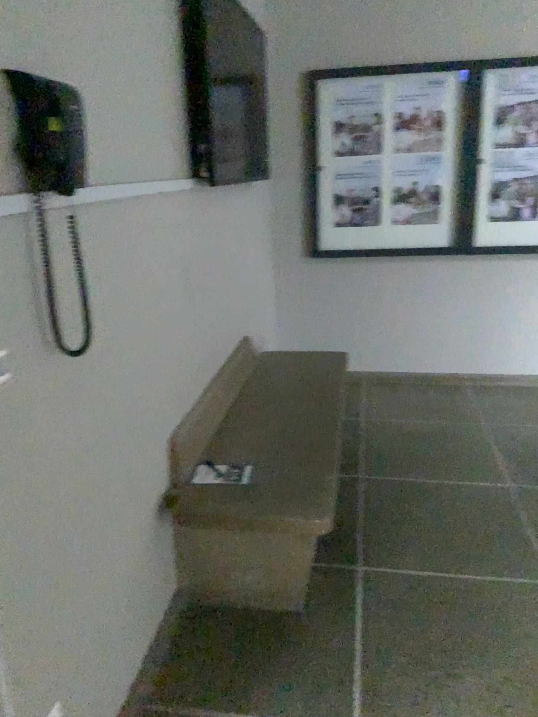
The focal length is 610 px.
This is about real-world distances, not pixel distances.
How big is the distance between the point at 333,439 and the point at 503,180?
2.29 meters

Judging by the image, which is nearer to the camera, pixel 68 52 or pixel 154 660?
pixel 68 52

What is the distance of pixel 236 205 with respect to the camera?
10.1ft

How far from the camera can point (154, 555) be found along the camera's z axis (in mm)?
1918

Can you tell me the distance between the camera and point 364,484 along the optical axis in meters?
2.85

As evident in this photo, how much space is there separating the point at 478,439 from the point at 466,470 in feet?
1.25

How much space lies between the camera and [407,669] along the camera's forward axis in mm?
1827

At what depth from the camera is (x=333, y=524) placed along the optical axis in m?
2.56

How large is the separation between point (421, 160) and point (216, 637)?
9.81 ft

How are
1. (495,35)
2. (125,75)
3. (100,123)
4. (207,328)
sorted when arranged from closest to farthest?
1. (100,123)
2. (125,75)
3. (207,328)
4. (495,35)

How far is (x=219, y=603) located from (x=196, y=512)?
413 mm

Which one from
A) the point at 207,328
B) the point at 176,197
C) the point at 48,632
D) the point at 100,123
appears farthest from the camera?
the point at 207,328

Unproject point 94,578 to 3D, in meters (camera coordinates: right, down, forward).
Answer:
(-0.43, 0.54, 1.49)

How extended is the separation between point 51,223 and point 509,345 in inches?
134

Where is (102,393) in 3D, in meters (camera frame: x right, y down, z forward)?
(-0.42, 0.09, 1.53)

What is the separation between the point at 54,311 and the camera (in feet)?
4.18

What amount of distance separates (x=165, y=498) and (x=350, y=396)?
213 centimetres

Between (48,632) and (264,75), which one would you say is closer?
(48,632)

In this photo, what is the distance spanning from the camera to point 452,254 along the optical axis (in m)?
3.89

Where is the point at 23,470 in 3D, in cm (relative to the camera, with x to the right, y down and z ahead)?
(-47, 22, 117)

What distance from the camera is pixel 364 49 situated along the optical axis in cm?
360

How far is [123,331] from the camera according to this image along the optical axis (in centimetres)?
165

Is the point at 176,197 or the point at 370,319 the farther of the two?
the point at 370,319
